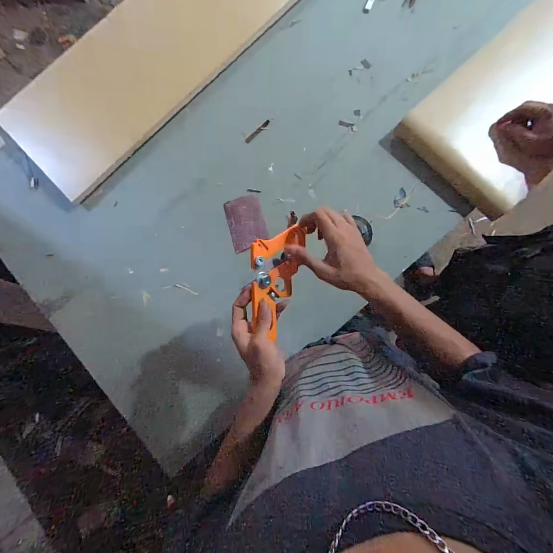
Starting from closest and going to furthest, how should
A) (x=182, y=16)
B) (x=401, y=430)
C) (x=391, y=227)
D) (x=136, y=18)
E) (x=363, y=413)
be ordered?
(x=401, y=430) < (x=363, y=413) < (x=391, y=227) < (x=136, y=18) < (x=182, y=16)

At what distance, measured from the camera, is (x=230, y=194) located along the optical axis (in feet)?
2.288

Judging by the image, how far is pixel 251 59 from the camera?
2.374ft

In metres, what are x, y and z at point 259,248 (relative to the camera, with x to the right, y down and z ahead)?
(-0.025, -0.040, 0.415)

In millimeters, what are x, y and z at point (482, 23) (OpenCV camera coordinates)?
(494, -607, 693)

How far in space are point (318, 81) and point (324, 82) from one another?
16mm

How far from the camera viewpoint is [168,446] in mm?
603

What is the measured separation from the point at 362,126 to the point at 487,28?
1.223 ft

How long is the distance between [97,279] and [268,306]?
506mm

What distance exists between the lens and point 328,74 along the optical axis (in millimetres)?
710

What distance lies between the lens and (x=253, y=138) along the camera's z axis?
702 mm

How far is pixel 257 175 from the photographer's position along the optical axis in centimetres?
69.9

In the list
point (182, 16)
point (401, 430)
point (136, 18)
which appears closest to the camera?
point (401, 430)

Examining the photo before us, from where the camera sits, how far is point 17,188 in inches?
28.13

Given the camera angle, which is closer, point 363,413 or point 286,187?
point 363,413

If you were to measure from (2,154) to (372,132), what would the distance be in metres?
0.953

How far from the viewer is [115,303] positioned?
0.682m

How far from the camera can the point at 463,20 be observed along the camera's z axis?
0.702m

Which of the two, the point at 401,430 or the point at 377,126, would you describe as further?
the point at 377,126

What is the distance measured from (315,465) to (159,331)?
1.681 ft

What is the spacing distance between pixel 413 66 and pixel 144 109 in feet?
2.375

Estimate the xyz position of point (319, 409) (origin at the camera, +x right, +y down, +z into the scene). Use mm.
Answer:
(51, 159, 339)
